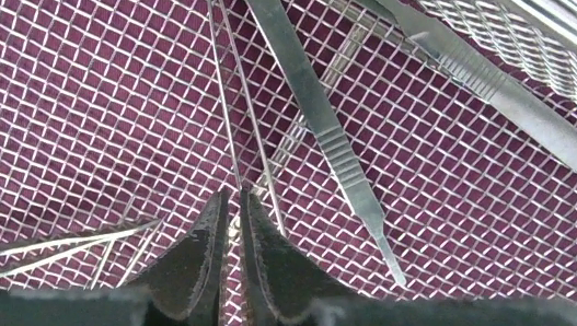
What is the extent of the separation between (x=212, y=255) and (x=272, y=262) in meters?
0.012

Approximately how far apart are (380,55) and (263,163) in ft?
0.167

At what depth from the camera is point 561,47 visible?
0.095 m

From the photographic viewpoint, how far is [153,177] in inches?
6.27

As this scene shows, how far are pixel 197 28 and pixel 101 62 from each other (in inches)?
1.28

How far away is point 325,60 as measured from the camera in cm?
15.0

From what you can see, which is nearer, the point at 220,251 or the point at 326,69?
the point at 220,251

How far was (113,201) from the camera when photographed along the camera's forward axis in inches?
6.32

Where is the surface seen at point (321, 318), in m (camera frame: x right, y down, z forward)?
(0.003, 0.013, 0.039)

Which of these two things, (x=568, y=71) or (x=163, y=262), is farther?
(x=568, y=71)

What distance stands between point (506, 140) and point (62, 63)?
0.485 feet

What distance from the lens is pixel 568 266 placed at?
7.33 inches

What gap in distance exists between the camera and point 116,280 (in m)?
0.174

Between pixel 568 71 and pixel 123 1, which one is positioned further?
pixel 123 1

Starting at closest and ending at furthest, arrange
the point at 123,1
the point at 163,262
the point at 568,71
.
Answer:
the point at 163,262 < the point at 568,71 < the point at 123,1

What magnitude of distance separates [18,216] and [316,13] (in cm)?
12.6

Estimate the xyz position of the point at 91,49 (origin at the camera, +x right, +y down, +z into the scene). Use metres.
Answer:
(-0.062, -0.035, 0.141)

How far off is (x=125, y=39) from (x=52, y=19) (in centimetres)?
2.3

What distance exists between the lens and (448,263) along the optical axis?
0.184 metres

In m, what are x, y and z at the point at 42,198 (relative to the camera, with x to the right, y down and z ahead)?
(-0.087, 0.013, 0.159)

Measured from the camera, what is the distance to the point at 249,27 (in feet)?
0.469

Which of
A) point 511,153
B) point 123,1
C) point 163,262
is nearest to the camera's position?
point 163,262

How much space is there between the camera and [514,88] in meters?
0.154
